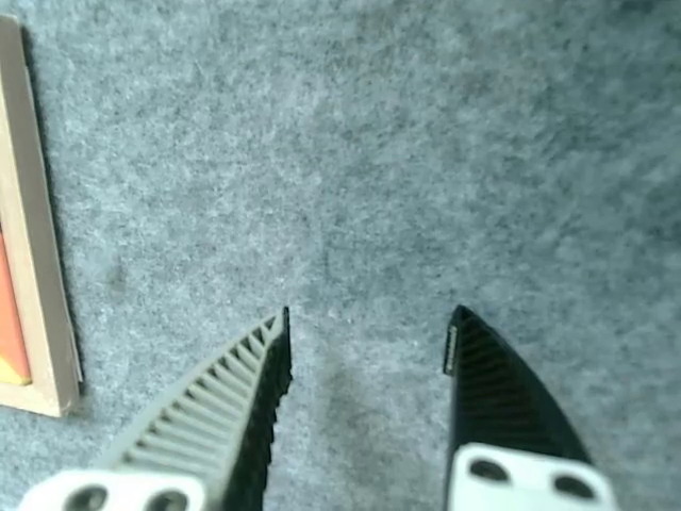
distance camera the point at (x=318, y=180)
167 mm
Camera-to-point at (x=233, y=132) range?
170 mm
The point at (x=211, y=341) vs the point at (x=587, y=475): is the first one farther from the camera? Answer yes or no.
yes
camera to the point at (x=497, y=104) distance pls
147 mm
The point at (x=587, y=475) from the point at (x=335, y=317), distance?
113 mm
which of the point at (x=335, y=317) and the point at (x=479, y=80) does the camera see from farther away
the point at (x=335, y=317)
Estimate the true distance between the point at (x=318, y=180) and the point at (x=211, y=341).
81 mm
